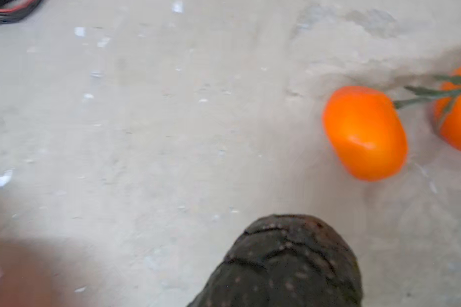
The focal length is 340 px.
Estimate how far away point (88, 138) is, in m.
0.211
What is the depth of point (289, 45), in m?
0.198
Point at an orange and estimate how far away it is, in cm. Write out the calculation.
Pixel: (361, 120)
Opposite edges: (332, 145), (398, 118)
Span in the image = sqrt((398 - 332)^2 + (145 - 118)^2) = 71 px
Real span: about 2.9 cm
Distance from the camera = focal length * real span / span in the image = 340 * 2.9 / 71 = 13.9 cm
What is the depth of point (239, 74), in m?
0.200
